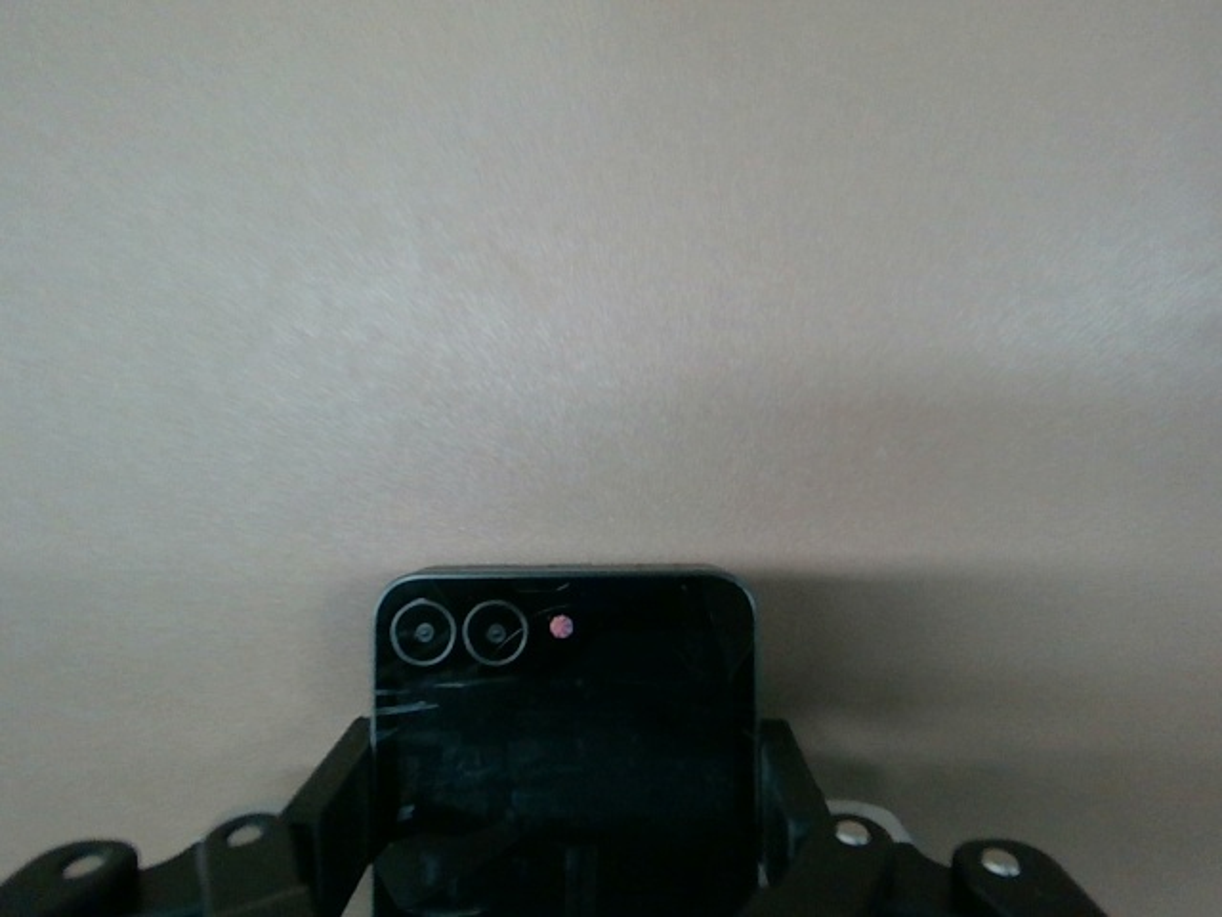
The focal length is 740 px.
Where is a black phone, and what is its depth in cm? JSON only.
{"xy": [566, 721], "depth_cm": 13.7}
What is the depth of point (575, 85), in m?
0.167
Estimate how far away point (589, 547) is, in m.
0.167
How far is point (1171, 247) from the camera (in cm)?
17.0
